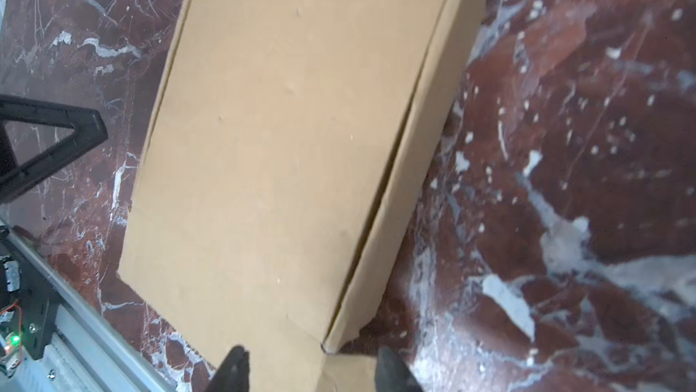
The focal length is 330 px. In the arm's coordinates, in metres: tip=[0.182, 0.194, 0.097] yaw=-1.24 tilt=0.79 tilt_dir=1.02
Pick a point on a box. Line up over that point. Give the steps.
Box: pixel (287, 123)
Where the gripper would land: (396, 297)
Offset right in the picture ≈ -0.031 m
Offset up in the picture ≈ 0.078 m
Picture right, in the arm's axes = (cos(yaw), sin(yaw)) = (cos(-1.24), sin(-1.24)) = (0.325, -0.946)
Picture up, in the arm's axes = (-sin(yaw), cos(yaw)) = (0.946, 0.325)
Move = offset right × picture right + offset up × picture up = -0.031 × (0.325, -0.946) + 0.078 × (0.946, 0.325) = (0.064, 0.055) m
Target = tip + move = (0.182, 0.194) + (0.064, 0.055) = (0.246, 0.249) m
Distance to move = √(0.064² + 0.055²) = 0.084 m
Lined up before the move (within 0.02 m)? 0.084 ≥ 0.02, so no
